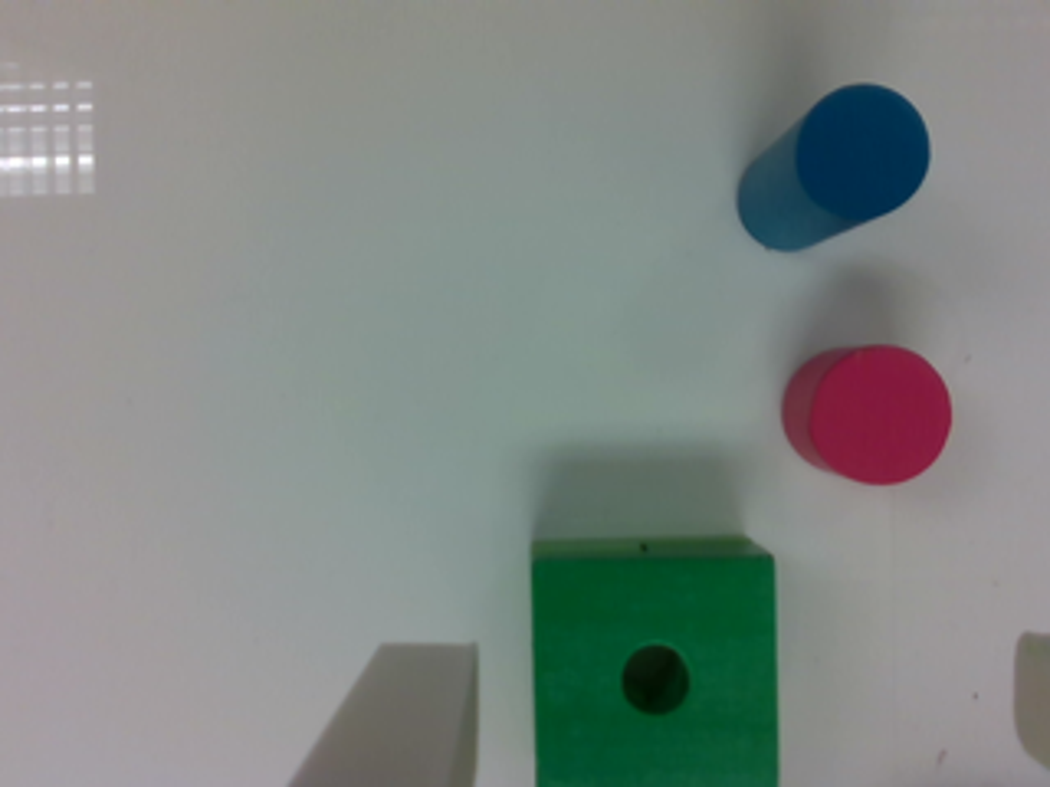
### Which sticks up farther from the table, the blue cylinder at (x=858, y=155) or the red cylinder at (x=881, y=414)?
the blue cylinder

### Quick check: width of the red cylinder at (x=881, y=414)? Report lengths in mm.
approx. 41 mm

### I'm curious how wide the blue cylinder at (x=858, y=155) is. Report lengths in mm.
approx. 26 mm

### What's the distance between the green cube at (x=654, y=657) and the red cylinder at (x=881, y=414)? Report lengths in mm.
approx. 85 mm

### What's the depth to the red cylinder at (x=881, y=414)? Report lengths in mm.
approx. 252 mm

